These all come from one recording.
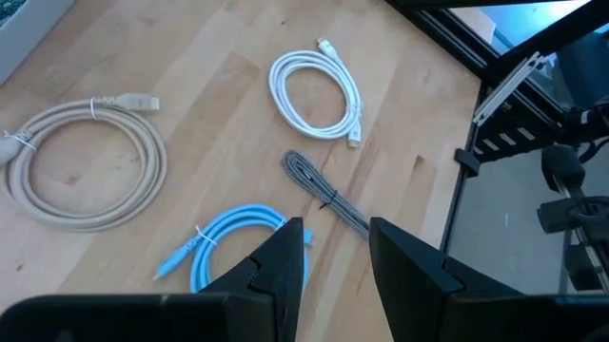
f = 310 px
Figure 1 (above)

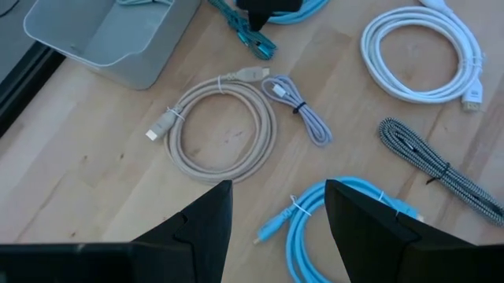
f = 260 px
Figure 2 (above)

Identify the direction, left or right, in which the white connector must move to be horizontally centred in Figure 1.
Right.
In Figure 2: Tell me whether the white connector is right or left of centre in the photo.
Right.
